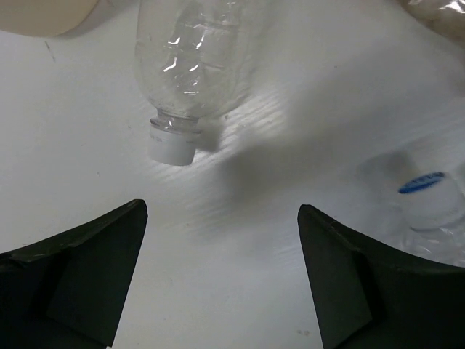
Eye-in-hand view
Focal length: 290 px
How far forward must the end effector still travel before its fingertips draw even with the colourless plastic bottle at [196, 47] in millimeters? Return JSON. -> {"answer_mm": 112}
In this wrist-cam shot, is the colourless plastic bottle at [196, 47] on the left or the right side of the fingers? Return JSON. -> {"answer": "left"}
